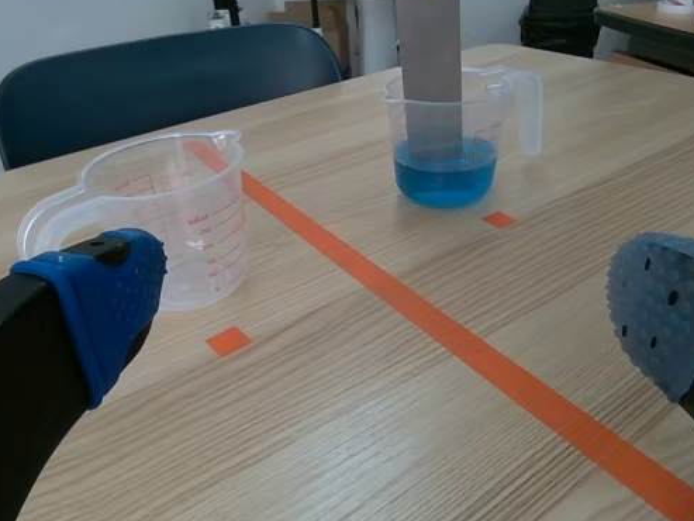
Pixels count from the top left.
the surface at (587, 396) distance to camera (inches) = 10.4
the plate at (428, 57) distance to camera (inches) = 14.3
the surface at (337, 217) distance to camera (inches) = 16.8
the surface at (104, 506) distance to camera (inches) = 8.9
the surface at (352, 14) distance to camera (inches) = 106.7
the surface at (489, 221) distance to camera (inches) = 16.1
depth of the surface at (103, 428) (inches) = 10.3
